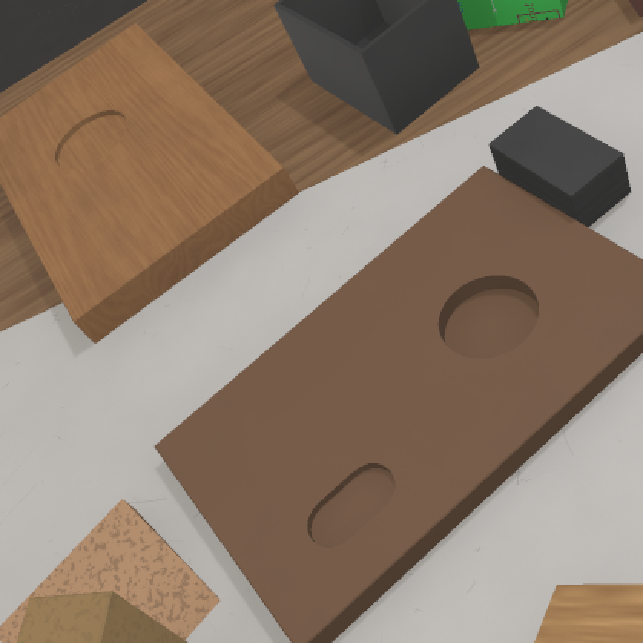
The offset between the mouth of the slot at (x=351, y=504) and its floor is 0.4 centimetres.
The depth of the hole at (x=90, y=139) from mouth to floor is 0.3 centimetres.
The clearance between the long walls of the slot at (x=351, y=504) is 2.1 centimetres.
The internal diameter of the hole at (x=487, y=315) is 4.1 centimetres.
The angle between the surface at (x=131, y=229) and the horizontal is 0°.
